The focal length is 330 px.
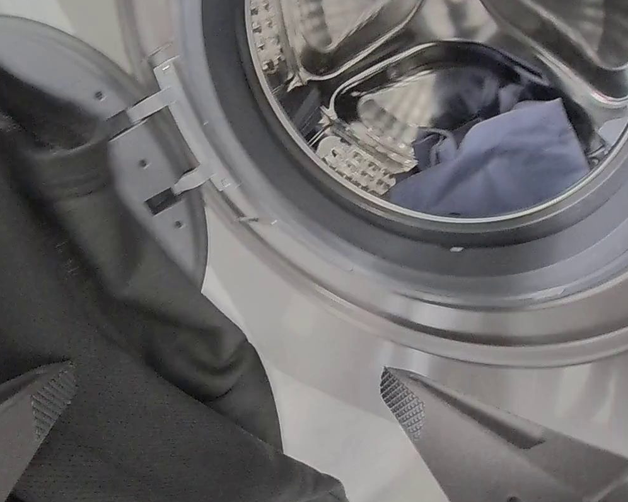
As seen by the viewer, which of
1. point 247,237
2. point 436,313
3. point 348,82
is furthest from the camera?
point 348,82

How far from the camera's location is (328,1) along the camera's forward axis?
0.399 m

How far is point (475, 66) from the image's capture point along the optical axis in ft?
1.237

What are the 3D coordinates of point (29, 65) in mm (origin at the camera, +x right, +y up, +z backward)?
(-210, 141, -161)

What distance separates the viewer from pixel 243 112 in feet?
0.859

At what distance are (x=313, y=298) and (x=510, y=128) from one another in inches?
10.26

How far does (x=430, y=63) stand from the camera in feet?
1.289

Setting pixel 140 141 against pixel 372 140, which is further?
pixel 372 140

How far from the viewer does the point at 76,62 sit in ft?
0.592

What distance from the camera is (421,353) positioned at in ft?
1.009

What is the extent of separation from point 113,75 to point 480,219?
33.5 centimetres

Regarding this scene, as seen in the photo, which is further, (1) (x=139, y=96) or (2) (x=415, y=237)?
(2) (x=415, y=237)

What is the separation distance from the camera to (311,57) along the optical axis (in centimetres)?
46.7

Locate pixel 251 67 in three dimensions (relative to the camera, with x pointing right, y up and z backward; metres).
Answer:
(-0.050, 0.166, -0.265)

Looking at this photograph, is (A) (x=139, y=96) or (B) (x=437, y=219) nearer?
(A) (x=139, y=96)

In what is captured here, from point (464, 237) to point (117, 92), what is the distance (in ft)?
1.035

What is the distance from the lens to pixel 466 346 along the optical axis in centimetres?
28.3

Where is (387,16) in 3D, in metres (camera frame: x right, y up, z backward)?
(0.111, 0.292, -0.365)

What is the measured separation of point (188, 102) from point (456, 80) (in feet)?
1.230

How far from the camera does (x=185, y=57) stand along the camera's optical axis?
8.09 inches

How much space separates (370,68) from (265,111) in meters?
0.237

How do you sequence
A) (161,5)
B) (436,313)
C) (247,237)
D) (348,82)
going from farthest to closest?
(348,82)
(247,237)
(436,313)
(161,5)

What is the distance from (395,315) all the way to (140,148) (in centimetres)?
27.2
